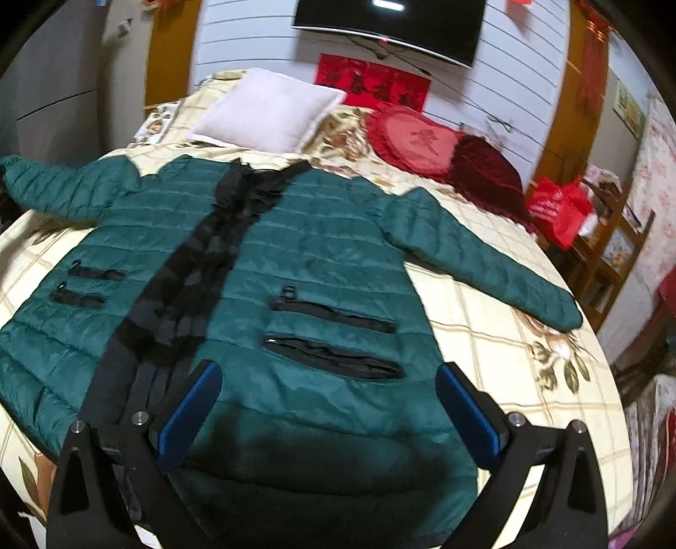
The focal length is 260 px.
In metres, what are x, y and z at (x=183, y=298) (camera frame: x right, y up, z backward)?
(-0.112, -0.010, -0.180)

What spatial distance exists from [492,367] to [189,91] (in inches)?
57.89

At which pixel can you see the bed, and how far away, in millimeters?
[507,338], 260 millimeters

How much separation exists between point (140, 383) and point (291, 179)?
34.8 centimetres

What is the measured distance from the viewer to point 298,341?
0.176m

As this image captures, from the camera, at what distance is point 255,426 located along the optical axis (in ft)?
0.411

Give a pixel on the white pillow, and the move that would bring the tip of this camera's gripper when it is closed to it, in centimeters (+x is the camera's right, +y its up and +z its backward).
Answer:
(271, 112), offset (-17.0, 56.0, -51.1)

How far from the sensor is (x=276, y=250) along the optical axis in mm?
248

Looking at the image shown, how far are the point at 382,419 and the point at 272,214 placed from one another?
24.8 centimetres

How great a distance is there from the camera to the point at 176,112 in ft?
2.272

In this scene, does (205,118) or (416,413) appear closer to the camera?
(416,413)

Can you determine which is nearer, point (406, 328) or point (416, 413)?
point (416, 413)

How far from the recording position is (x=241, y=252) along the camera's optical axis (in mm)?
235

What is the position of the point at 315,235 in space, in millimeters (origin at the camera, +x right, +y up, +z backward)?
(-13, 56, -283)

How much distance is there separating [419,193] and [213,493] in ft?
1.401

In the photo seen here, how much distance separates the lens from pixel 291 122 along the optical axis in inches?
26.12

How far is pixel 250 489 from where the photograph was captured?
0.329ft

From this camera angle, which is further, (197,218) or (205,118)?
(205,118)

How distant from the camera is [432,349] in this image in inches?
7.70
